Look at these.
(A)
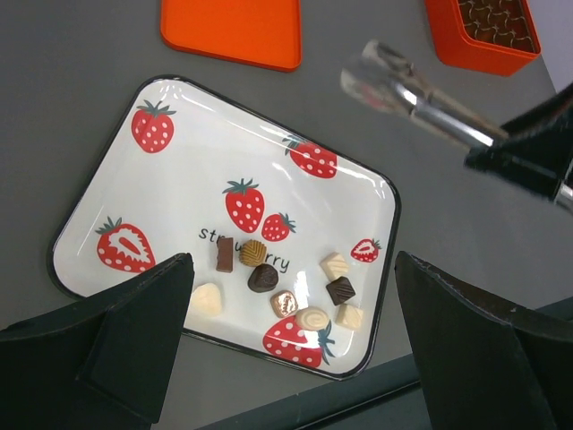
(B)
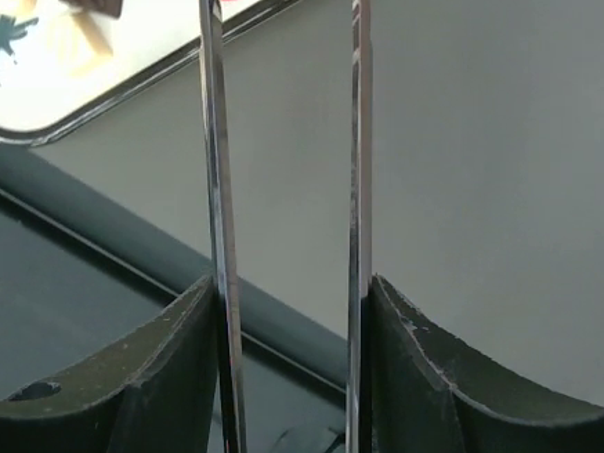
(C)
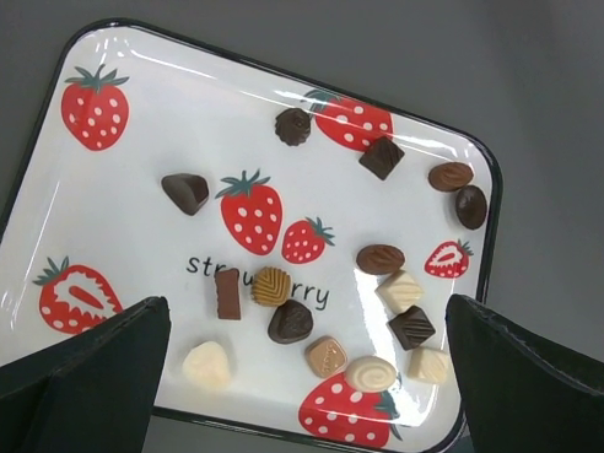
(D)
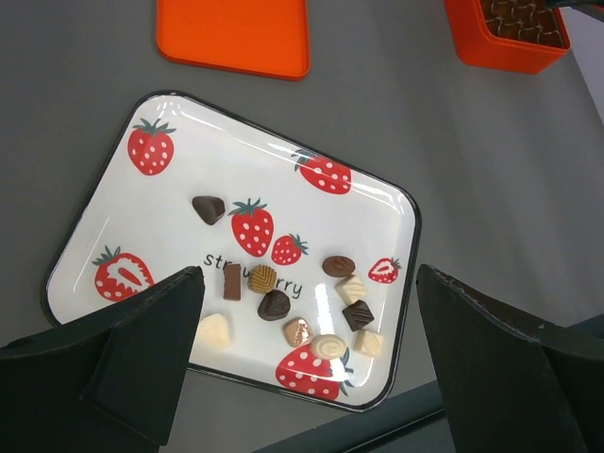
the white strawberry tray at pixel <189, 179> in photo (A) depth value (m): 0.39
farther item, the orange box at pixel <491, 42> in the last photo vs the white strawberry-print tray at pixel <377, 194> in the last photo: orange box
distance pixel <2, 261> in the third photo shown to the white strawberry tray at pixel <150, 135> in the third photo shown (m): 0.13
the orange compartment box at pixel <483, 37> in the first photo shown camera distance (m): 0.59
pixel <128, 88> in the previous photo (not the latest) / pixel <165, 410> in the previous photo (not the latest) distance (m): 0.23
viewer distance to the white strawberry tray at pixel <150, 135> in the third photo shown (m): 0.35
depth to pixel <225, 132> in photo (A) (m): 0.42
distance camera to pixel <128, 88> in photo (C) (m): 0.36
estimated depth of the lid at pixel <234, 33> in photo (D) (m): 0.45
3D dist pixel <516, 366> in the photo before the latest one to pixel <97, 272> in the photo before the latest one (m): 0.30
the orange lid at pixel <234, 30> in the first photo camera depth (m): 0.46
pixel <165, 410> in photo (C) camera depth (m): 0.31
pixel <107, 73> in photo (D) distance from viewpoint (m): 0.39
